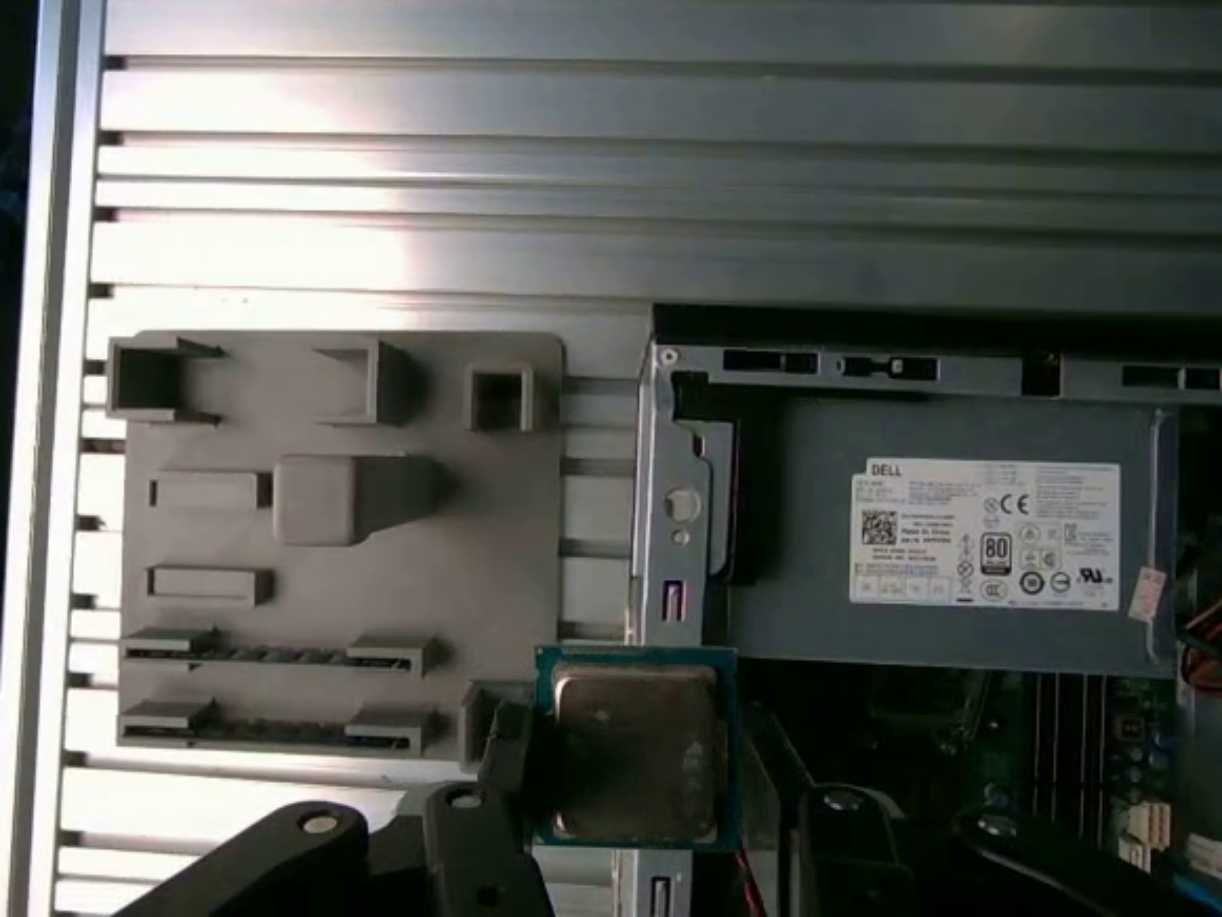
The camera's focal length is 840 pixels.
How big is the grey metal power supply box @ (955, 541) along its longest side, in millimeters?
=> About 112 millimeters.
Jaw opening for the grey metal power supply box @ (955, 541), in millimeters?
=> About 78 millimeters, judging by the image.
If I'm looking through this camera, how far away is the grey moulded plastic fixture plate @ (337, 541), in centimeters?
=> That's 26.7 centimeters.
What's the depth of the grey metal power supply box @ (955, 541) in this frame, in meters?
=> Approximately 0.243 meters.
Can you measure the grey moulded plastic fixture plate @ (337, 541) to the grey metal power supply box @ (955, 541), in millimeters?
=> Approximately 189 millimeters.
